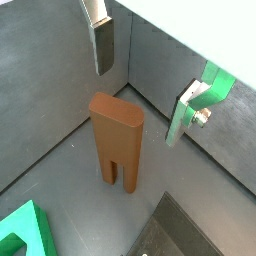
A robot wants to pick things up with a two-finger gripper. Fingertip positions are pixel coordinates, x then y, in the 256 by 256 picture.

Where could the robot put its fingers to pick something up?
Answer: [[84, 121], [152, 142]]

